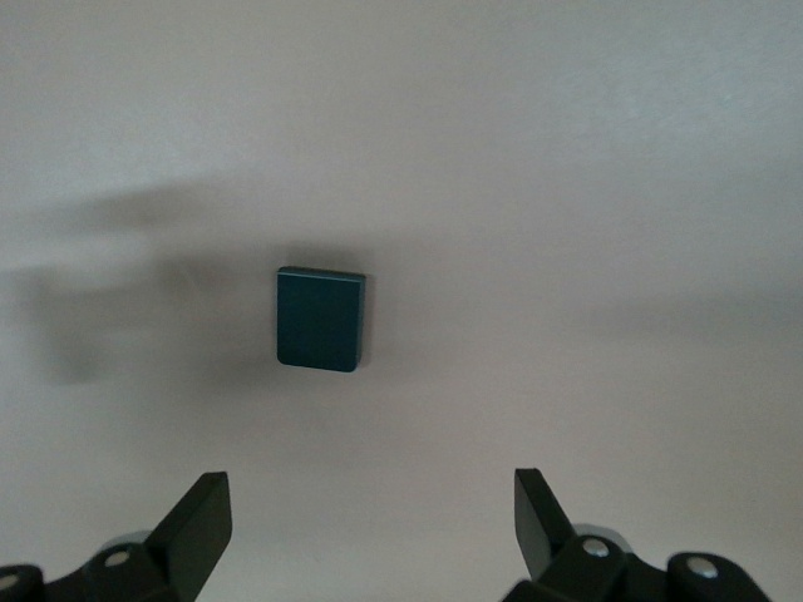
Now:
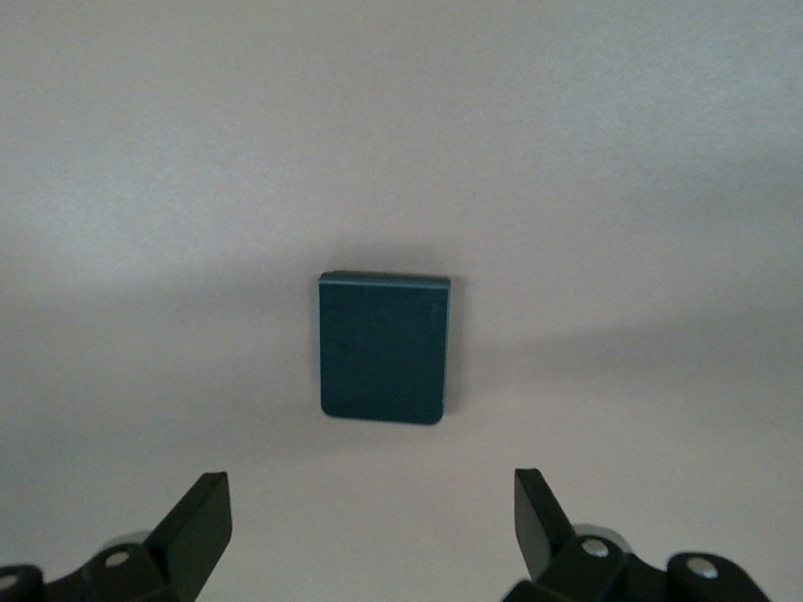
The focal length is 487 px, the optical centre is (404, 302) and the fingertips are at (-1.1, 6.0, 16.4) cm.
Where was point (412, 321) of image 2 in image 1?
[338, 303]
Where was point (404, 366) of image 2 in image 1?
[332, 333]
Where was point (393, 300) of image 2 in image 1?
[326, 288]
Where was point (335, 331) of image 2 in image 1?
[288, 308]
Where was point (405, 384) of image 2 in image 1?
[333, 344]
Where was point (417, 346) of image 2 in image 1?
[341, 320]
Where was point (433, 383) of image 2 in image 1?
[350, 344]
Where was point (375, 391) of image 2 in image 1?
[313, 348]
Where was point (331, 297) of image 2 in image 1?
[286, 284]
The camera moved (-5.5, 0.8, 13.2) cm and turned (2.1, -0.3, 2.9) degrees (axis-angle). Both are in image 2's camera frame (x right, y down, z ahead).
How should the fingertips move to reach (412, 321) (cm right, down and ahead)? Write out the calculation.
Match in image 1: (338, 303)
Lens distortion: small
Without the rotation = (338, 303) rotated by (-2.1, 0.3, -2.9) degrees = (341, 324)
Parallax in x = 341 - 412 = -71 px
Pixels from centre = 341 - 404 = -63 px
Depth = (focal length * move right - pixels from centre * move ahead) / parallax = (487 * (-5.5) - (-63) * 13.2) / (-71) = (-2678.5 - (-831.6)) / (-71) = -1846.9 / (-71) = 26.0 cm
Right of the camera = (x - centre x) * depth / focal length = (412 - 404) * 26.0 / 487 = 0.4 cm
Down from the camera = (y - centre y) * depth / focal length = (321 - 302) * 26.0 / 487 = 1.0 cm
Offset = (right, down, depth) - fingertips = (0.4, 1.0, 26.0) - (-1.1, 6.0, 16.4) = (1.5, -5.0, 9.6) cm
Between the fingers? no
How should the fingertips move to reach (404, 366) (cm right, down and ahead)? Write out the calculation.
Match in image 1: (332, 333)
Lens distortion: small
Without the rotation = (332, 333) rotated by (-2.1, 0.3, -2.9) degrees = (336, 354)
Parallax in x = 336 - 404 = -68 px
Pixels from centre = 336 - 404 = -68 px
Depth = (focal length * move right - pixels from centre * move ahead) / parallax = (487 * (-5.5) - (-68) * 13.2) / (-68) = (-2678.5 - (-897.6)) / (-68) = -1780.9 / (-68) = 26.2 cm
Right of the camera = (x - centre x) * depth / focal length = (404 - 404) * 26.2 / 487 = 0.0 cm
Down from the camera = (y - centre y) * depth / focal length = (366 - 302) * 26.2 / 487 = 3.4 cm
Offset = (right, down, depth) - fingertips = (0.0, 3.4, 26.2) - (-1.1, 6.0, 16.4) = (1.1, -2.6, 9.8) cm
Between the fingers? no
